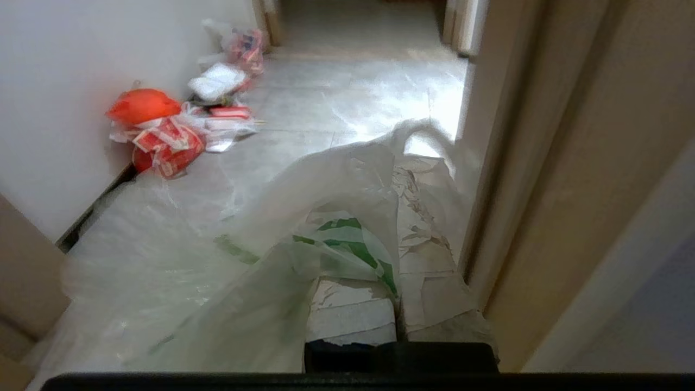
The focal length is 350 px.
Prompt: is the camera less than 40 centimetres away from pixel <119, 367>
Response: nope

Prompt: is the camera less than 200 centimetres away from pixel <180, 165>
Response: yep

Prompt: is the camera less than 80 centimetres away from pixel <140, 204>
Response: nope

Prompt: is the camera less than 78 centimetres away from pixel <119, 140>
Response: nope

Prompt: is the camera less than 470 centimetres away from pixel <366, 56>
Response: yep

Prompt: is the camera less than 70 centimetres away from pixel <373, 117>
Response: nope

